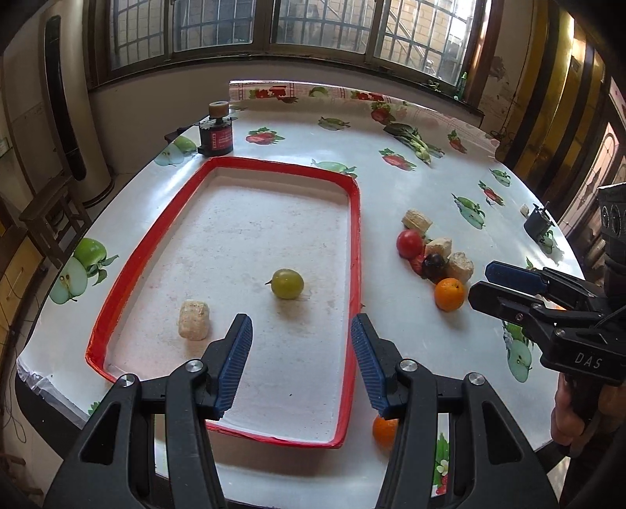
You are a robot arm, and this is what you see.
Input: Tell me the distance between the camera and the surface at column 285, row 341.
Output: Maybe 7 inches.
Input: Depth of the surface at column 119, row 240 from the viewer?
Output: Close to 9 inches.
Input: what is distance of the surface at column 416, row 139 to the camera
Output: It's roughly 19 inches from the lens.
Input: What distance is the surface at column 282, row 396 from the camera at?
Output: That's 6 inches.
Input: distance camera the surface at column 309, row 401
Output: Depth: 6 inches.
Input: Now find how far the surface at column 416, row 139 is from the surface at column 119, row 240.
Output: About 24 inches.
